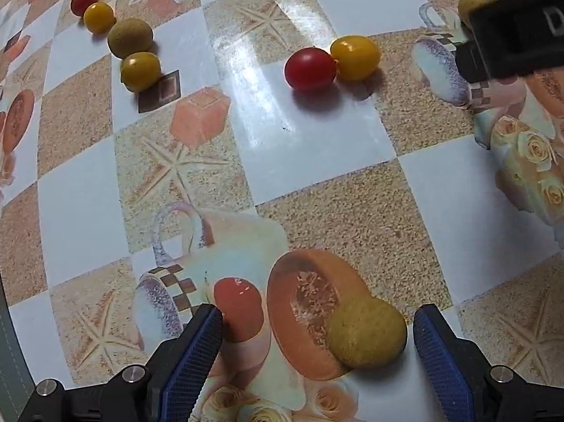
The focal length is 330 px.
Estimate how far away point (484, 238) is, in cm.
12.5
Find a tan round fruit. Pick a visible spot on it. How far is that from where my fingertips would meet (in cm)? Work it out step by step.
Where the fingertips would meet: at (316, 307), depth ~ 13.1 cm
Tan round fruit: at (366, 332), depth ~ 10.0 cm
Forward = object depth - fingertip depth = 10.0 - 13.1 = -3.1 cm
Right of the fingertips ~ 1.6 cm
Down from the fingertips ~ 0.1 cm
Total distance = sqrt(forward**2 + right**2 + down**2) = sqrt((-3.1)**2 + 1.6**2 + 0.1**2) = 3.5 cm
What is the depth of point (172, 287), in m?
0.127
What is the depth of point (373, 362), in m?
0.099
